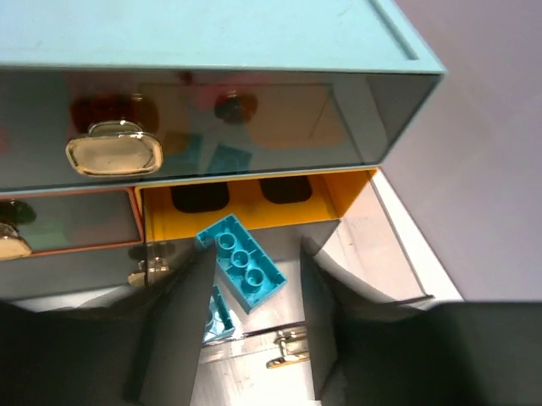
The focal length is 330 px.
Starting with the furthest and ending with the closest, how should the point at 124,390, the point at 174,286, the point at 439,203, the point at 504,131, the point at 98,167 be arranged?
the point at 439,203 > the point at 504,131 > the point at 98,167 > the point at 174,286 > the point at 124,390

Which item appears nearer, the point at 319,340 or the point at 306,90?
the point at 319,340

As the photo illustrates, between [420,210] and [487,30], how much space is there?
0.648 feet

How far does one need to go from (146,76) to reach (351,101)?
100mm

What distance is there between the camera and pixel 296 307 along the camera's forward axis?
0.329 m

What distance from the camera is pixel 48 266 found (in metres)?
0.243

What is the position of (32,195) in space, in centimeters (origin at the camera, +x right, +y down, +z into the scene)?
(-12.5, -0.6, 17.2)

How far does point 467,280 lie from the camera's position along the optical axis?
0.362 metres

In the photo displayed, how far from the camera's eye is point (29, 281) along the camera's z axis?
10.04 inches

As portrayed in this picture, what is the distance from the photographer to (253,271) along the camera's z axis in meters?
0.225

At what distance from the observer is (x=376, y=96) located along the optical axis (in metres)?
0.172

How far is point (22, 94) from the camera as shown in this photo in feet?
0.406

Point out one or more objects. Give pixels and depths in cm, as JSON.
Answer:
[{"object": "cyan lego", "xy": [243, 262], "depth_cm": 23.2}, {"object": "cabinet", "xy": [195, 34], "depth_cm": 14.8}]

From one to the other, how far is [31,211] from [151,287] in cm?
14.4

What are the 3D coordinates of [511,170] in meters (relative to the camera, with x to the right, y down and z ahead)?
(0.217, -0.034, 0.296)

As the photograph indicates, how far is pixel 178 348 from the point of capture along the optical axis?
0.307ft

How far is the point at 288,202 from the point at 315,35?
148mm

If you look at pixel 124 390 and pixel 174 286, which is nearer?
pixel 124 390
